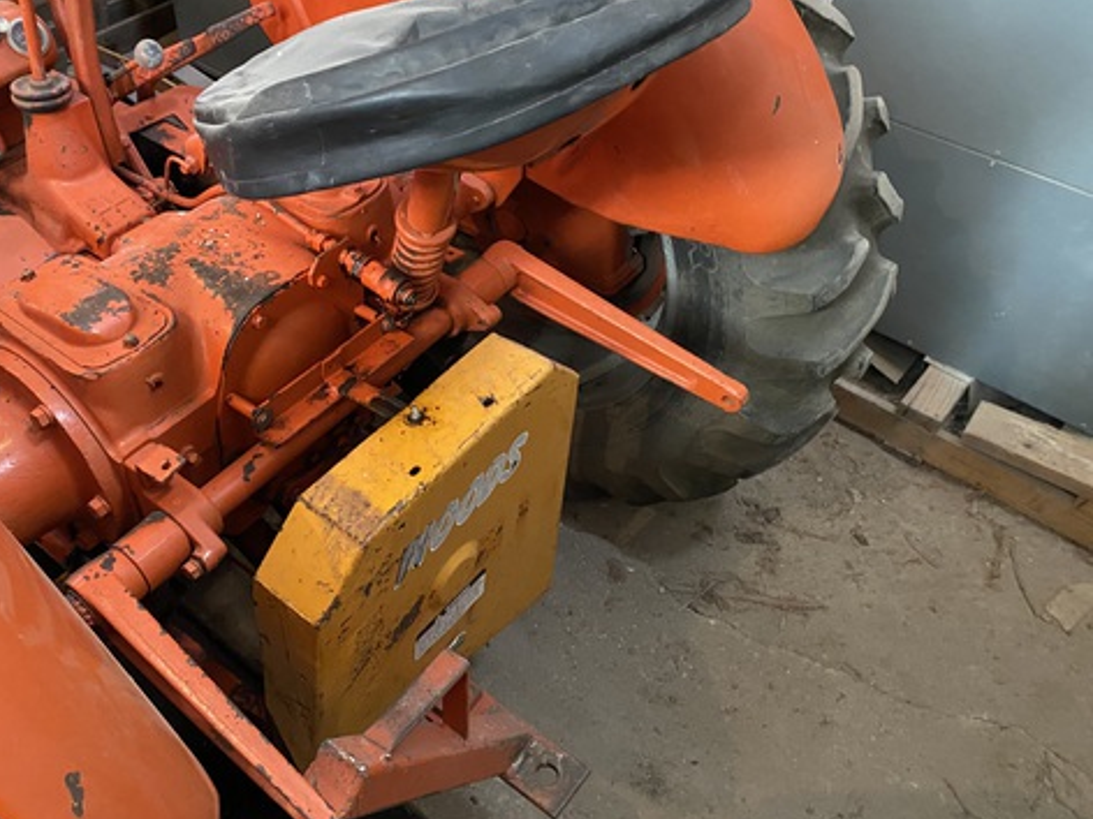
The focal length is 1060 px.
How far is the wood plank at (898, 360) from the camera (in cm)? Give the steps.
Edge pixels: (865, 345), (918, 373)
Physical span ≈ 13.5 cm
Apparent span = √((918 - 865)² + (373 - 345)²) = 60 px
Depth = focal length · physical span / apparent span = 1060 · 13.5 / 60 = 238.5 cm
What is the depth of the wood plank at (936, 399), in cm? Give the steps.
Edge pixels: (950, 367), (920, 421)
Physical span ≈ 13.3 cm
Apparent span = √((950 - 920)² + (421 - 367)²) = 62 px
Depth = focal length · physical span / apparent span = 1060 · 13.3 / 62 = 227.4 cm
